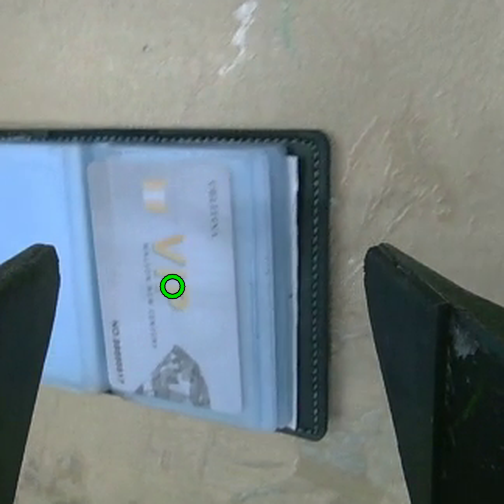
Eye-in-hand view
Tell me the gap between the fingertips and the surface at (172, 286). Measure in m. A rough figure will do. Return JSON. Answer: {"result_m": 0.06}
